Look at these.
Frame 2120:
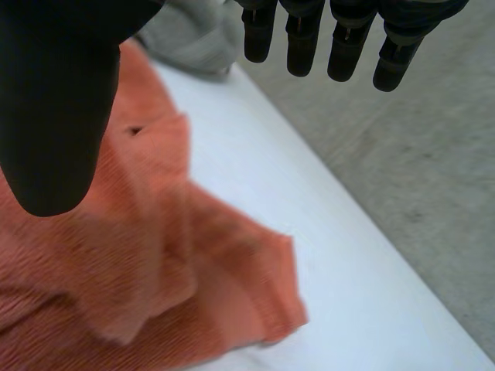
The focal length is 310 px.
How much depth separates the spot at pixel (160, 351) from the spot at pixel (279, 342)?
2.7 in
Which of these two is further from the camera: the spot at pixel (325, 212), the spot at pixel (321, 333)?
the spot at pixel (325, 212)
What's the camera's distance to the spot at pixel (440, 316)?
20.6 in
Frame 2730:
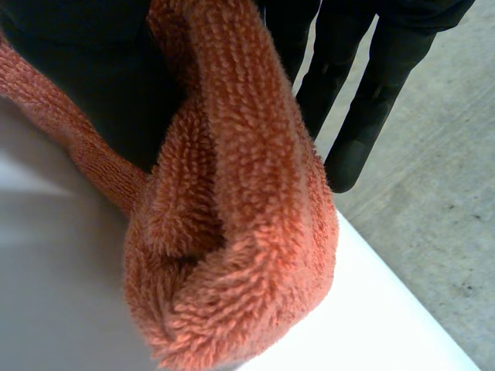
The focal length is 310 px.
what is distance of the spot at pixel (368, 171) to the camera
23.9 in
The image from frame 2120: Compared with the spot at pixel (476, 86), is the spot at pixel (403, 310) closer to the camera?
yes
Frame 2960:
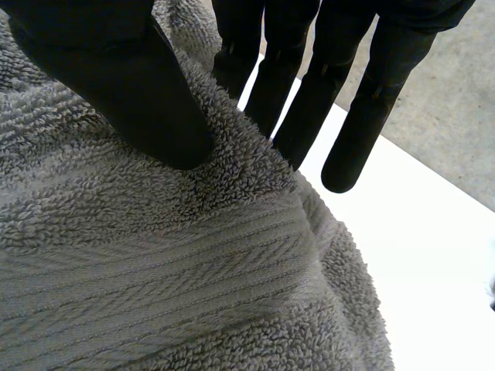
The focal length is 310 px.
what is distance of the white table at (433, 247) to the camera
12.0 in
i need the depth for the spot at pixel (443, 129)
23.2 in
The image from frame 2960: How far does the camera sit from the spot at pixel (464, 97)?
22.1 in
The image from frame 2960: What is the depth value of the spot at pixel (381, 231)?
10.9 in
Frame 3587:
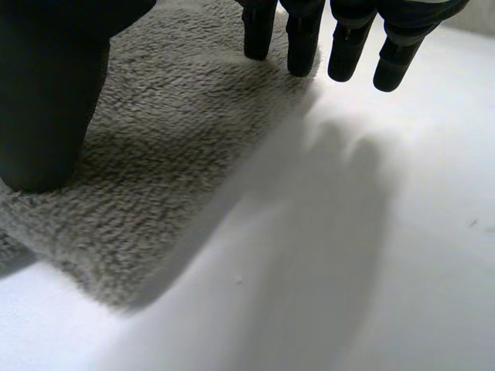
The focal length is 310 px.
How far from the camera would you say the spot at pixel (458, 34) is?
19.2 in
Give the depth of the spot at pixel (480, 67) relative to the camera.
13.3 in
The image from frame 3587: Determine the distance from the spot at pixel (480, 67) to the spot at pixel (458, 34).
7.9 in
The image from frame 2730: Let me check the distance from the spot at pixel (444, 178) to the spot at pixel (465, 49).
9.3 in
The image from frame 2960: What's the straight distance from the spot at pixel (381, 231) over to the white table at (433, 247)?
2.9 in
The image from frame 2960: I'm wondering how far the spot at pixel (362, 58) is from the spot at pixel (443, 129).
8.4 in
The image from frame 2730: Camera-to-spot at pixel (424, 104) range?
22.4 in
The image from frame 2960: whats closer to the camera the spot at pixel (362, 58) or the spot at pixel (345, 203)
the spot at pixel (345, 203)
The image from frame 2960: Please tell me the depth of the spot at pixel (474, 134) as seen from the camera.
22.4 in
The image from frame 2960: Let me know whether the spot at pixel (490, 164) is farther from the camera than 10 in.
yes
